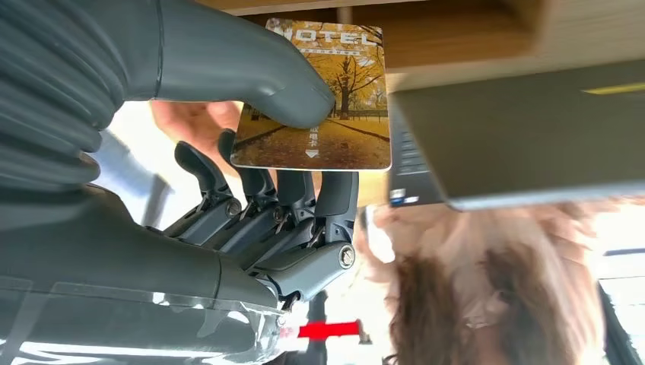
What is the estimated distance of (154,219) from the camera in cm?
141.1

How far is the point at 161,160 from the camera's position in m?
0.470

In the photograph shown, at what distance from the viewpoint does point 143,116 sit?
397 mm

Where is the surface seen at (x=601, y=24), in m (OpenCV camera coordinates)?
(0.266, -0.155, 0.310)

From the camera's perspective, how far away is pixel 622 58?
339 millimetres

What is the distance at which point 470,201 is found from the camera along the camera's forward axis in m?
0.143

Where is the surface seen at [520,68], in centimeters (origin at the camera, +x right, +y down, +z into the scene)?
(21.1, -12.7, 34.5)

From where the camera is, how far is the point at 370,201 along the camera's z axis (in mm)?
587

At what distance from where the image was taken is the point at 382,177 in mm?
525

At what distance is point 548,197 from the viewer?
13.9 cm

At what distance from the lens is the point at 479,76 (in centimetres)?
35.4
